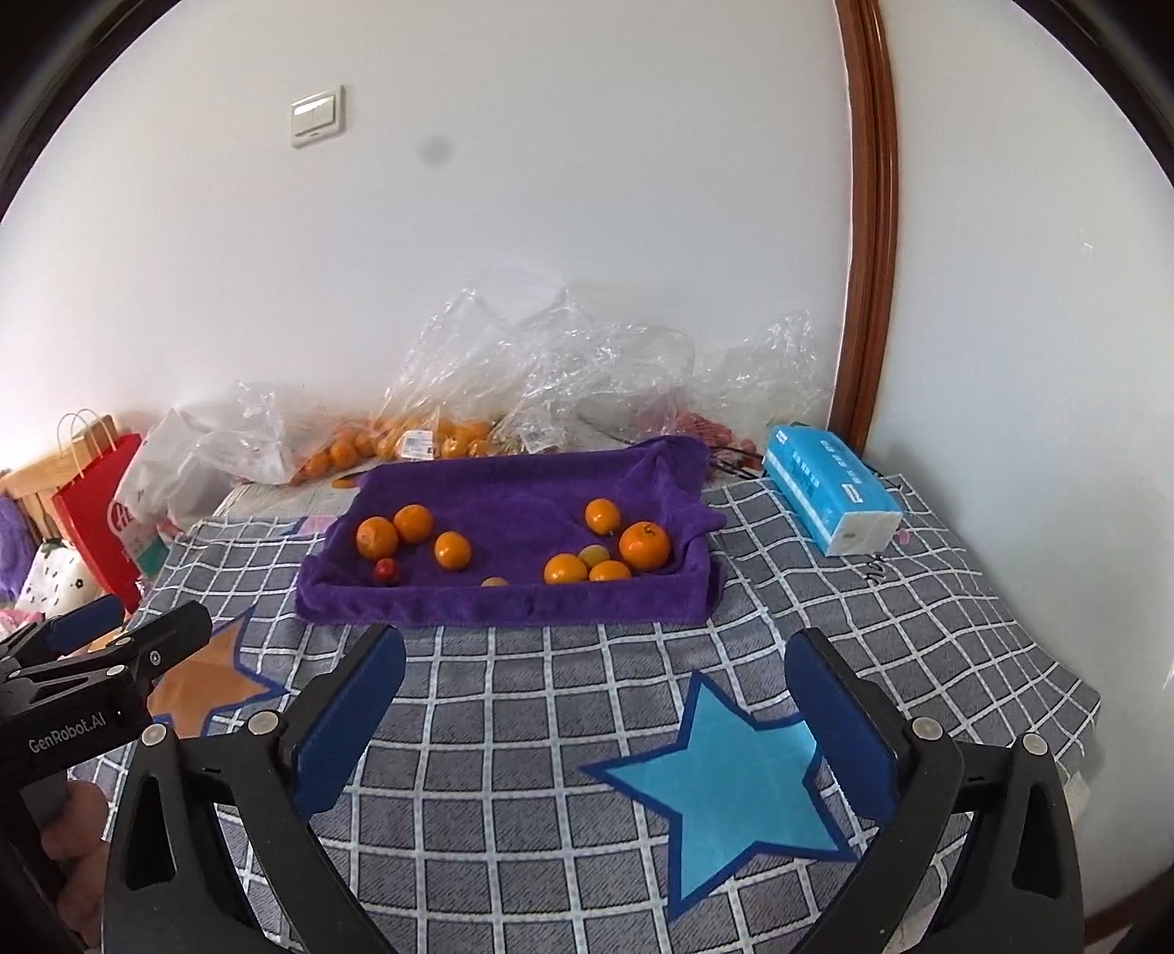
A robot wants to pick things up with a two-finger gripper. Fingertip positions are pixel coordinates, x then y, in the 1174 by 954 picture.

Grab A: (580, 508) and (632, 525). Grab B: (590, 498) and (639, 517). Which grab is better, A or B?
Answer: A

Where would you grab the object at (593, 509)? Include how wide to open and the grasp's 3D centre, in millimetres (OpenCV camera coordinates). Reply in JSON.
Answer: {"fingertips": [[572, 511], [635, 525]], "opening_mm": 63, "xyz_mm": [7, 17, 425]}

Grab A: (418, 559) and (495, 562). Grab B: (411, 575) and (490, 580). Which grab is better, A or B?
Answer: A

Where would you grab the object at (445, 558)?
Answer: [[428, 567], [483, 552]]

